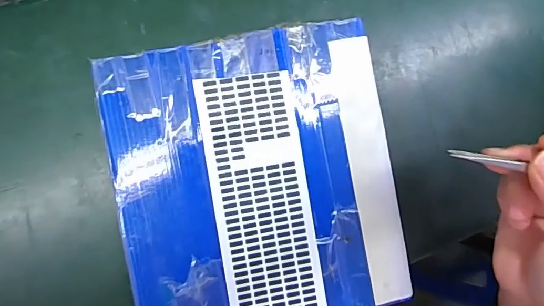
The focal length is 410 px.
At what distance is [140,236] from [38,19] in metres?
0.154

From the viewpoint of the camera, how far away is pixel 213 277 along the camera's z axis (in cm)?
27.4

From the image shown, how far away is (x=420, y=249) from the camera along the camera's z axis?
0.315 metres

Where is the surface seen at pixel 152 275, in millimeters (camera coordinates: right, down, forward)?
(-79, 81, 267)

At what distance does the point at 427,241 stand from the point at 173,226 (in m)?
0.189

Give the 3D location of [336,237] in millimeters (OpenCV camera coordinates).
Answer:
(45, 60, 291)

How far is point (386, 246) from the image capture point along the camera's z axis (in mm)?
300

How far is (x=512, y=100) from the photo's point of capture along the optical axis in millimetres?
326

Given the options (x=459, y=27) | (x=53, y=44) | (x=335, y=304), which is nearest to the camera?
(x=53, y=44)

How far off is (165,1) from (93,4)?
4.6 cm

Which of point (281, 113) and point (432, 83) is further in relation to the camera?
point (432, 83)

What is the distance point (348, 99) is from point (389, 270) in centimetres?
12.8

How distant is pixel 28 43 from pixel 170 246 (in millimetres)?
160

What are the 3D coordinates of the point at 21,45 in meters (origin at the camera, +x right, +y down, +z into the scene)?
(-0.161, -0.069, 0.258)

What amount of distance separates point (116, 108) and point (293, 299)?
174 millimetres

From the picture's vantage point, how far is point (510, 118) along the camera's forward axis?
0.326m

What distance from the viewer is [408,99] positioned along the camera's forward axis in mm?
311

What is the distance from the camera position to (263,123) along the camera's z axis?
0.278m

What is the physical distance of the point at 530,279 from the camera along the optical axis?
0.752 ft

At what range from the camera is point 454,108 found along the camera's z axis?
320mm

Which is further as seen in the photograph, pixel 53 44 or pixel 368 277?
pixel 368 277

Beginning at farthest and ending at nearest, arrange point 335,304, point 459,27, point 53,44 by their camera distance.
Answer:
point 459,27, point 335,304, point 53,44
